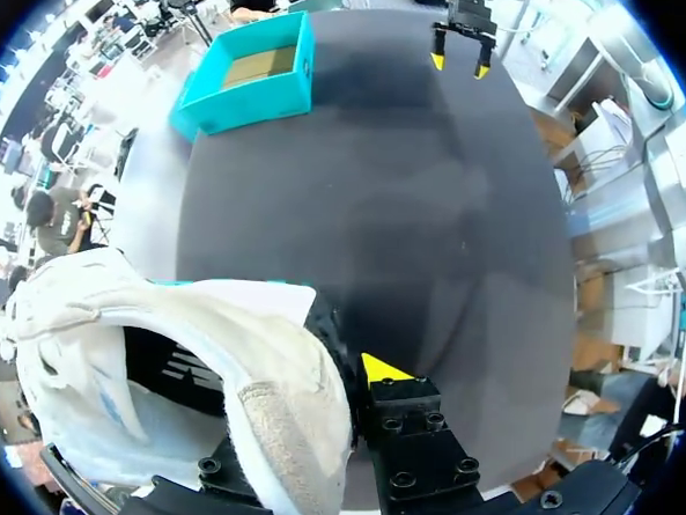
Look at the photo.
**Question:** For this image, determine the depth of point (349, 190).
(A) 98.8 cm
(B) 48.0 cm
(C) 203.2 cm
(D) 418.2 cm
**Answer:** B

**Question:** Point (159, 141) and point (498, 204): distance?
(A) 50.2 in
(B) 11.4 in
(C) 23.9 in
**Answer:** A

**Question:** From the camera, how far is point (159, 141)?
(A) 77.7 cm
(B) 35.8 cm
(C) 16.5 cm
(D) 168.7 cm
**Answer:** A

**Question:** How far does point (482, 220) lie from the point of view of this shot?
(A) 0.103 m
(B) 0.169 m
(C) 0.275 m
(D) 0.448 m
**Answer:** D

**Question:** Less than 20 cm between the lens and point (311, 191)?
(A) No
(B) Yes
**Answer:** A

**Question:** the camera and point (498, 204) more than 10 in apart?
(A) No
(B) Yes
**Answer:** B

